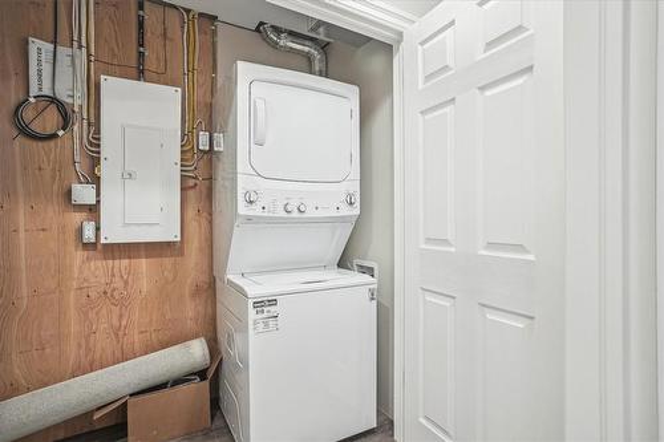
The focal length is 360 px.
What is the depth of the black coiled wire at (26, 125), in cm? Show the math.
Edge pixels: (13, 117), (72, 117)
Physical size ≈ 30.2 cm
Size in the image = 72 - 13 = 59 px
Distance from the camera = focal length · physical size / size in the image = 360 · 30.2 / 59 = 184.3 cm
